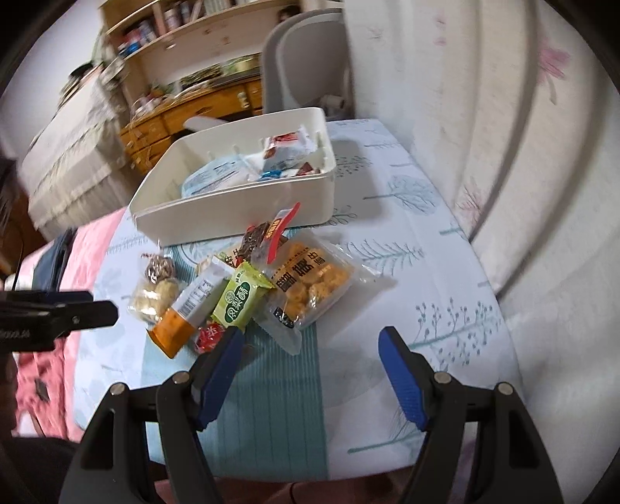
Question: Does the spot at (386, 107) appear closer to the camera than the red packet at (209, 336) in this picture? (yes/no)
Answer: no

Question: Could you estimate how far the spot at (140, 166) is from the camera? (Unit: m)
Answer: Looks like 1.090 m.

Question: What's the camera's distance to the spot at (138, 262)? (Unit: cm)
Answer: Depth: 34.6 cm.

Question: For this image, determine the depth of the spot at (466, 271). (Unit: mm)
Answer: Approximately 256 mm.

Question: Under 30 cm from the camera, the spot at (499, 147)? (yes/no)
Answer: yes

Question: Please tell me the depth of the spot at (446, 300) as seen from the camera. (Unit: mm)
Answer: I'd estimate 242 mm.

